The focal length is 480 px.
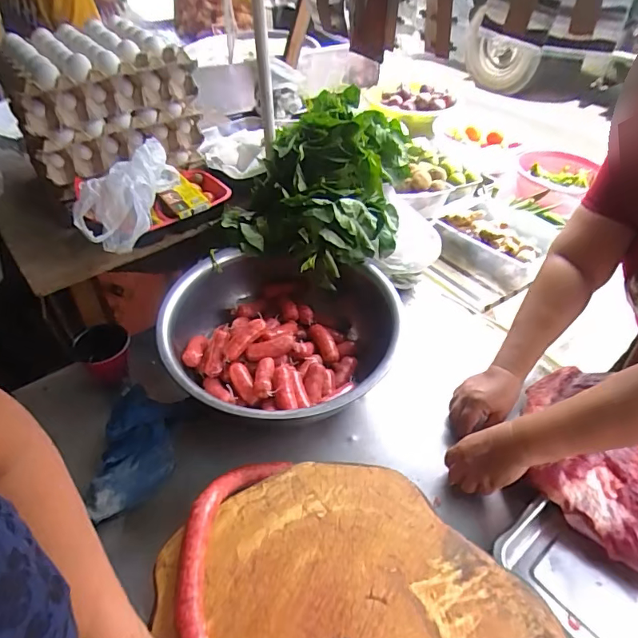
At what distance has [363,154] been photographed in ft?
2.70

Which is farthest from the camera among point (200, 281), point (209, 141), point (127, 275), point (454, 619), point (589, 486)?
point (127, 275)

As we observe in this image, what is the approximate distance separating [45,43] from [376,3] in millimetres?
636

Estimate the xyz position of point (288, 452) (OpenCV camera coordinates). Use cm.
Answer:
(-4.7, 20.4, 73.4)

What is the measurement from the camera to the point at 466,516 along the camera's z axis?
0.68 meters

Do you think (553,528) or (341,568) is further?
(553,528)

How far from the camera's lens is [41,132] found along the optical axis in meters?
0.78

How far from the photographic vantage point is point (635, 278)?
74.7 cm

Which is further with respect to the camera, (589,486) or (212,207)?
(212,207)

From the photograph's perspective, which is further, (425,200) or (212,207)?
(425,200)

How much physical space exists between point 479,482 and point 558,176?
92.9cm

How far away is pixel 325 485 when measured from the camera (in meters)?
0.59

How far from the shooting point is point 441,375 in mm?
915

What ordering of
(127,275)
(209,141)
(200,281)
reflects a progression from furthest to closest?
(127,275) > (209,141) > (200,281)

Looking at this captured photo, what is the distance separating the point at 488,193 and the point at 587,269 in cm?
43.3

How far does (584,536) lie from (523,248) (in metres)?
0.56

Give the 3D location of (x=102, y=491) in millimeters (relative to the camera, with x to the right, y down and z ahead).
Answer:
(-297, 237, 656)

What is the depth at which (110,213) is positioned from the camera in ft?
2.60

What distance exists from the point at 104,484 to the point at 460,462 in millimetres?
487

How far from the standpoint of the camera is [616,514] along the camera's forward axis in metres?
0.60

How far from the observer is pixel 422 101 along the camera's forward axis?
1.41m

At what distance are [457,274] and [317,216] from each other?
38.2 centimetres

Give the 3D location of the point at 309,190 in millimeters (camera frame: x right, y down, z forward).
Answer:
(-16, -218, 811)
